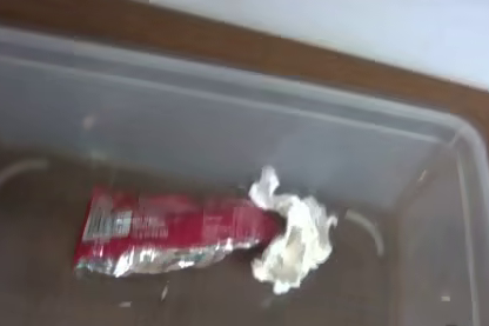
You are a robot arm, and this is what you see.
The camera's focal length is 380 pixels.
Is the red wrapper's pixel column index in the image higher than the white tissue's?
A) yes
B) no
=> B
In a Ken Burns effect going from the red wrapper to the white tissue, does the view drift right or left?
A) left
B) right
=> B
